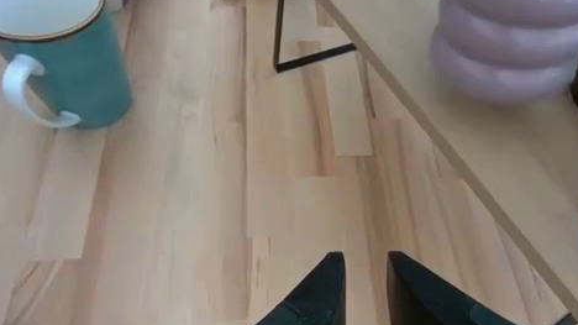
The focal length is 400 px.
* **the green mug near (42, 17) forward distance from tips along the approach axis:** 24 centimeters
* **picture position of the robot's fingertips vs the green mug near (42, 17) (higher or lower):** lower
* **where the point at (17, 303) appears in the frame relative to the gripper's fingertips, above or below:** below
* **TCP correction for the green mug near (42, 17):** 23 centimeters to the left, 8 centimeters up
